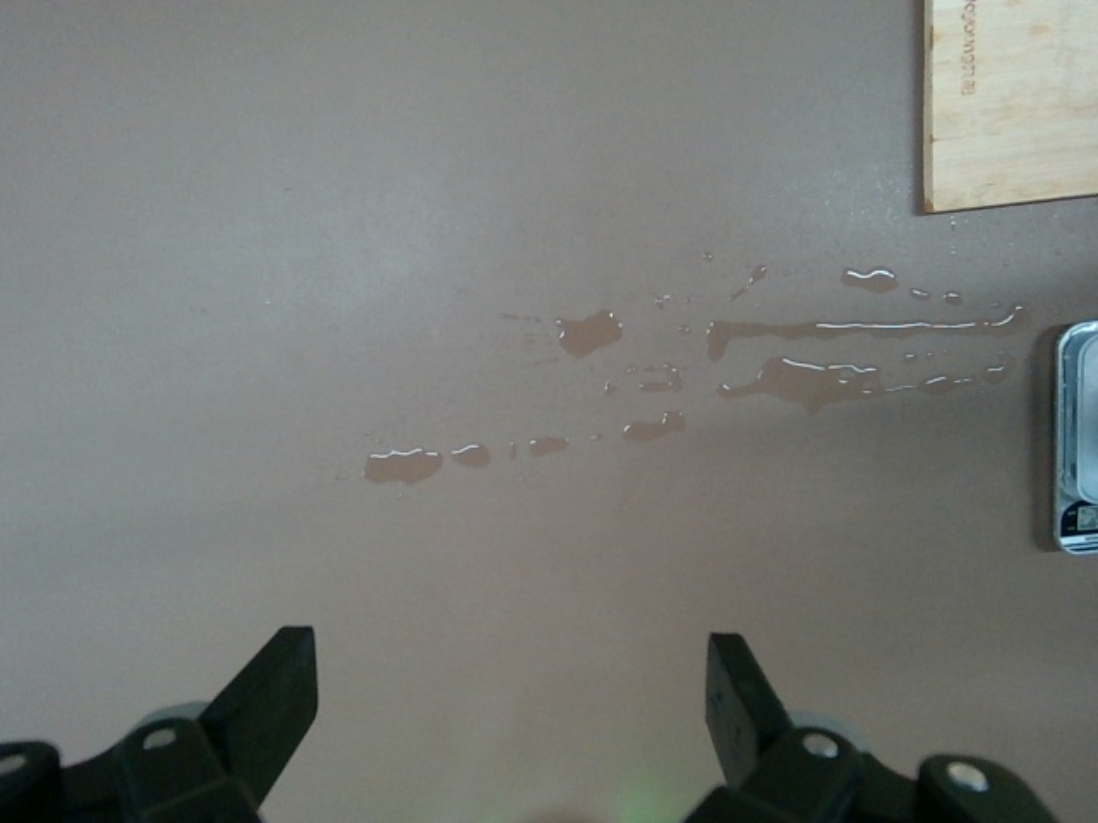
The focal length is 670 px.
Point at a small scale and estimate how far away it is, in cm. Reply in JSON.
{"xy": [1073, 487], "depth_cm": 55.4}
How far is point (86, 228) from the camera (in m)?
0.576
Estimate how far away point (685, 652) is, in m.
0.636
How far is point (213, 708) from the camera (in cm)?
11.7
